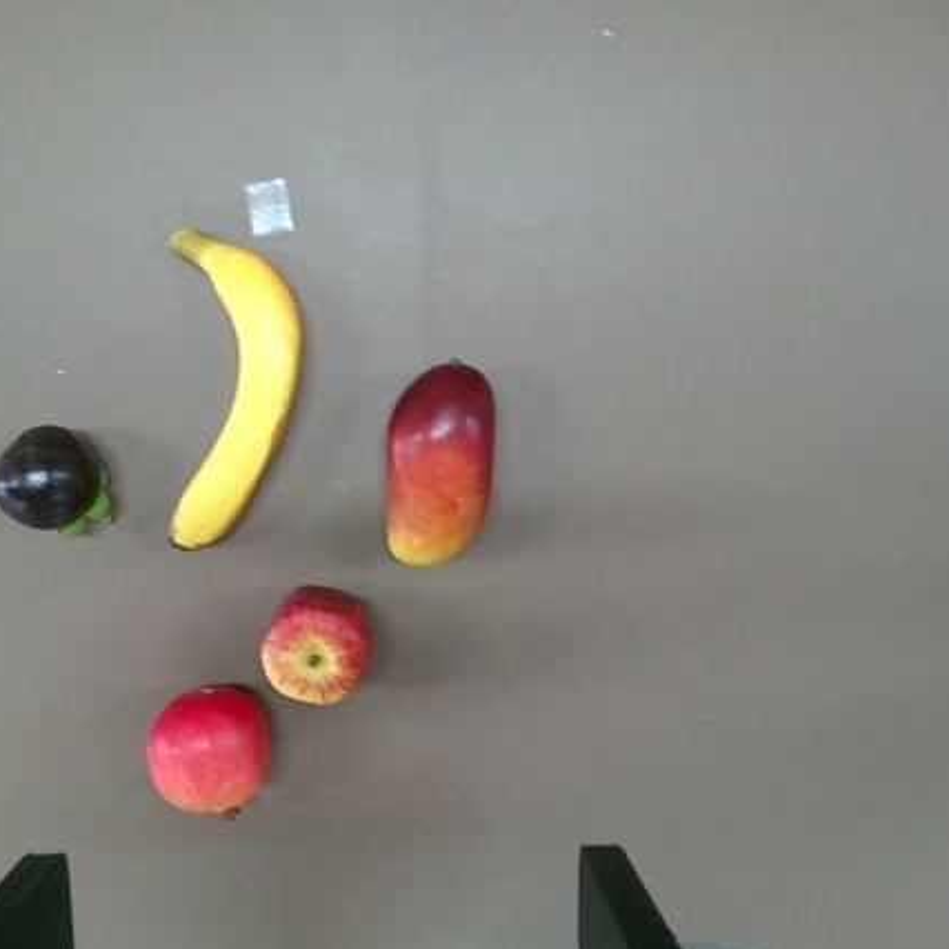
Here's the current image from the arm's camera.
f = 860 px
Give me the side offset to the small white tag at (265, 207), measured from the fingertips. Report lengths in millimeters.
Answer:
61 mm left
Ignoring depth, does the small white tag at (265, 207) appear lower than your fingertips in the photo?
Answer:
no
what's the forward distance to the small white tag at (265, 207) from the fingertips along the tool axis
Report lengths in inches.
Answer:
roughly 14 in
